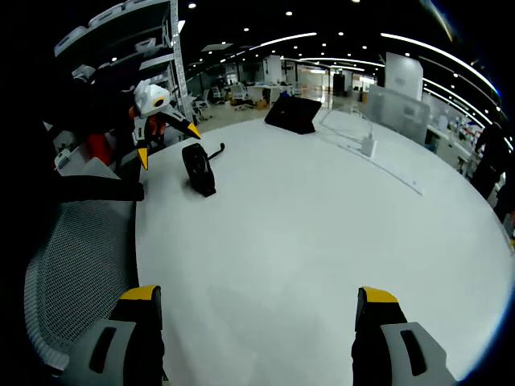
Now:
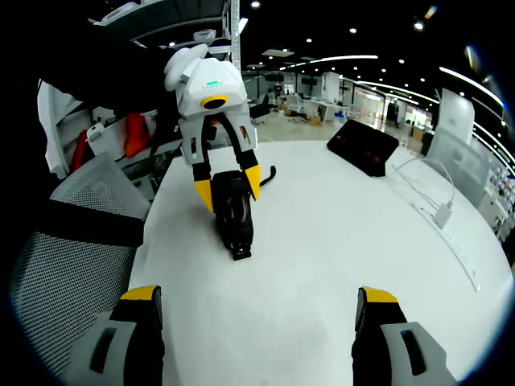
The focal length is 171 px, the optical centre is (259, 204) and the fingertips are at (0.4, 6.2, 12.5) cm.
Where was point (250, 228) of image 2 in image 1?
[211, 175]
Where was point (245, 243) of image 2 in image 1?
[210, 185]
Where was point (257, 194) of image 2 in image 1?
[210, 161]
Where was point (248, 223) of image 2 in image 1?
[209, 172]
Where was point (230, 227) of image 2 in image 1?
[198, 177]
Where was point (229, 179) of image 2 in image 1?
[193, 147]
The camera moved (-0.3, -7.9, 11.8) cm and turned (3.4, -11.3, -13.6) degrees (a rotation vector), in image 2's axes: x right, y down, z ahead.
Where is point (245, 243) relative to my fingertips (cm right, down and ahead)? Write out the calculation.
Same point in image 1: (210, 185)
Lens distortion: small
With the camera's turn undone = (210, 185) rotated by (-3.4, 11.3, 13.6) degrees = (249, 189)
Shift in y = 189 - 243 = -54 px
Pixels from centre = 189 - 204 = -15 px
Depth = (focal length · move down - pixels from centre · move ahead) / shift = (171 · (-7.9) - (-15) · 11.8) / (-54) = (-1350.9 - (-177)) / (-54) = -1173.9 / (-54) = 21.7 cm
Right of the camera ≈ -1.7 cm
Down from the camera ≈ 5.1 cm
Offset = (right, down, depth) - fingertips = (-1.7, 5.1, 21.7) - (0.4, 6.2, 12.5) = (-2.1, -1.1, 9.2) cm
If I closed now, would that point be between the fingertips? no
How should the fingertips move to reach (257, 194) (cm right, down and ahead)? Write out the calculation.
Same point in image 1: (210, 161)
Lens distortion: too large to triangulate
Depth ≈ 22.7 cm
Right of the camera = (x - centre x) · depth / focal length = (257 - 259) · 22.7 / 171 = -0.3 cm
Down from the camera = (y - centre y) · depth / focal length = (194 - 204) · 22.7 / 171 = -1.3 cm
Offset = (right, down, depth) - fingertips = (-0.3, -1.3, 22.7) - (0.4, 6.2, 12.5) = (-0.7, -7.5, 10.2) cm
If I closed now, would that point be between the fingertips? no
